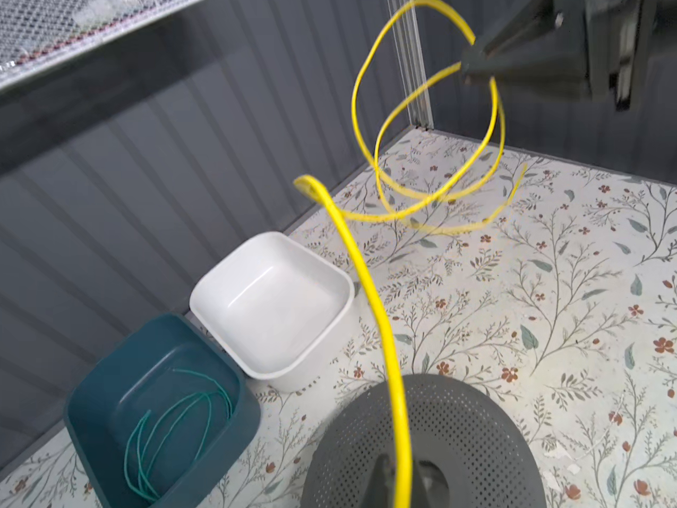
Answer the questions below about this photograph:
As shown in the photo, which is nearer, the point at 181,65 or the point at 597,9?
the point at 597,9

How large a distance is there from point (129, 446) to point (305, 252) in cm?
31.8

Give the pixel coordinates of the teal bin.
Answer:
(214, 477)

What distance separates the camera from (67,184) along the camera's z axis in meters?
0.517

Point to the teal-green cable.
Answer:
(165,428)

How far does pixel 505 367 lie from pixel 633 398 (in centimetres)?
12.5

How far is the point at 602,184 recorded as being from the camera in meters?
0.504

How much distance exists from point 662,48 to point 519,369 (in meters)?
0.305

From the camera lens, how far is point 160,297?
638 millimetres

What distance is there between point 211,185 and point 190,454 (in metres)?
0.371

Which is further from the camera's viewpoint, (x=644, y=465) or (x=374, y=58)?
(x=374, y=58)

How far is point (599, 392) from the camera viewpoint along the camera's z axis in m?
0.325

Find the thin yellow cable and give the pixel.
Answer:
(378, 309)

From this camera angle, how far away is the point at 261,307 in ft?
1.913

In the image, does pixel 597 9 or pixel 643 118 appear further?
pixel 643 118

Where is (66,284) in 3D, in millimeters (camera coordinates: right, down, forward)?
(-363, 40, 553)

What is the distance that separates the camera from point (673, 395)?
29.8cm

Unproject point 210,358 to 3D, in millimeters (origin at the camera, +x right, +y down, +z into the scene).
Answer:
(-178, 141, 543)

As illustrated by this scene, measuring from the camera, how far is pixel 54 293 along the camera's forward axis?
54.8cm

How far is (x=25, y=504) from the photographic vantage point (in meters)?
0.498
